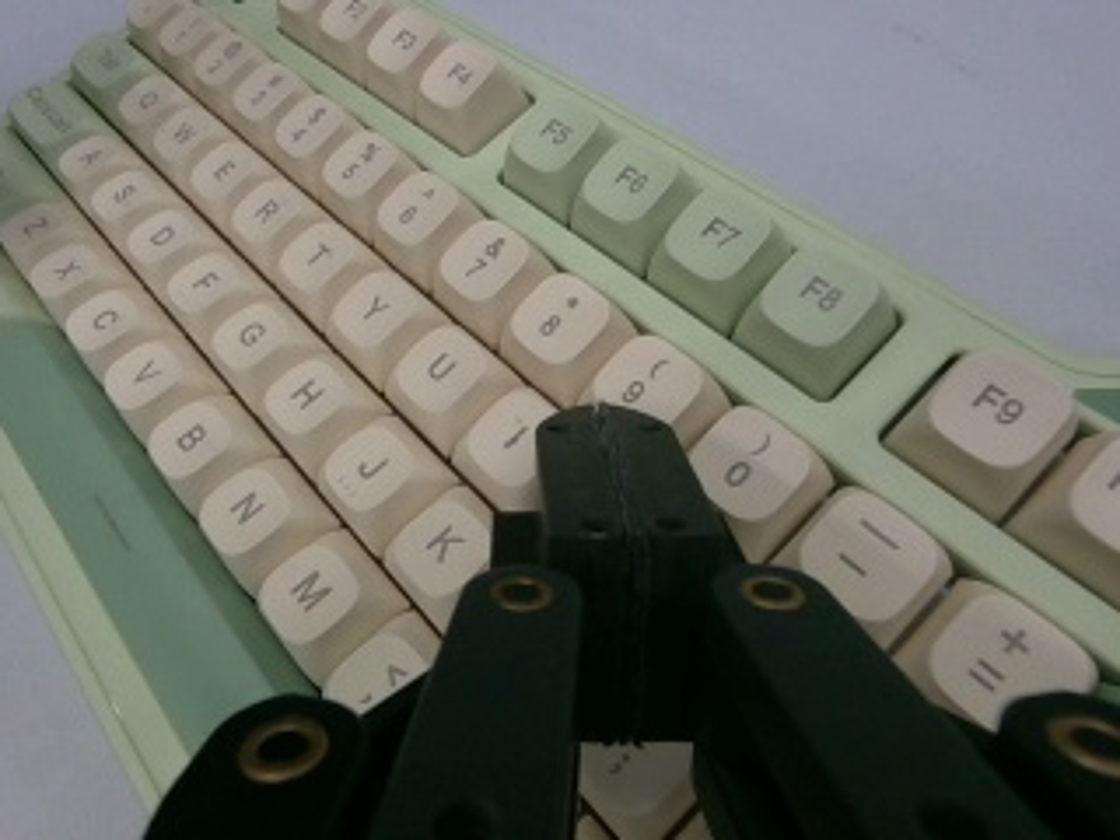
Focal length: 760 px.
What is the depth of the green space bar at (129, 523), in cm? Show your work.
Actual span ~ 1.8 cm
Edge pixels: (78, 560), (170, 495)
Span in the image = sqrt((170 - 78)**2 + (560 - 495)**2) = 113 px
Depth = focal length * actual span / span in the image = 760 * 1.8 / 113 = 12.1 cm
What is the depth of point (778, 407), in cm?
11.5
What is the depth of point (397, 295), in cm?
13.5
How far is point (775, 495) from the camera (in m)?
0.102
